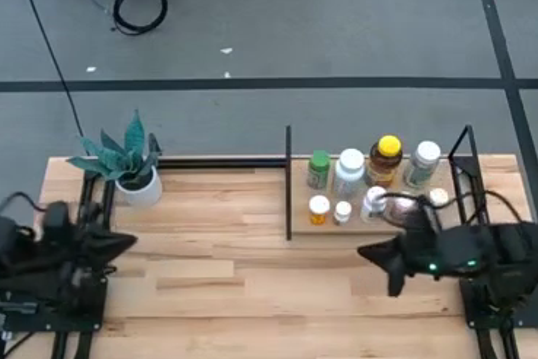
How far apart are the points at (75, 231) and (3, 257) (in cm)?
10.8
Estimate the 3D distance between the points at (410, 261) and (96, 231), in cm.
51.4
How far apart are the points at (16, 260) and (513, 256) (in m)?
0.757
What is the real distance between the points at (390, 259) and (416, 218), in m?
0.077
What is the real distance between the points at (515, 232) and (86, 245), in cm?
66.2
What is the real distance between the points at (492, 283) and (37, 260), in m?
0.830
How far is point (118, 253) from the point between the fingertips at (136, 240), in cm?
3.5
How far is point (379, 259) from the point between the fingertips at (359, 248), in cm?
4.5
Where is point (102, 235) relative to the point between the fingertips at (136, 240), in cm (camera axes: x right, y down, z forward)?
-5.4, -0.7, 0.1
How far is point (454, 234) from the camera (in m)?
0.677
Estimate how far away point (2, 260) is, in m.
0.695
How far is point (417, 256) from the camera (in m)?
0.763
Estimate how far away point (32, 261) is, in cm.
73.4
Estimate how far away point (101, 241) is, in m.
0.738
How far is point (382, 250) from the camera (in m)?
0.797
